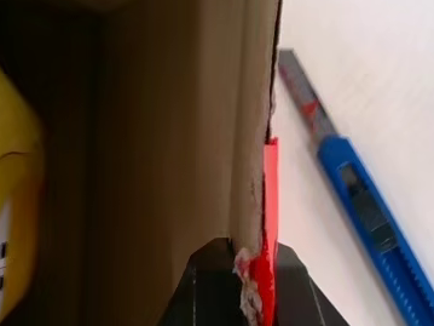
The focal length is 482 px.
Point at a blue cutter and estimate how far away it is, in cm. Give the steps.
Pixel: (385, 255)
Opposite edges: (364, 247), (399, 228)
Apparent span = √((399 − 364)² + (247 − 228)²) = 40 px
Physical span ≈ 1.5 cm
Distance = focal length × physical span ÷ apparent span = 482 × 1.5 ÷ 40 = 18.1 cm
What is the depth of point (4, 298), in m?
0.115
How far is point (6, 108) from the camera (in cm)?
10.8
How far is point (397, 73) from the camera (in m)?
0.196
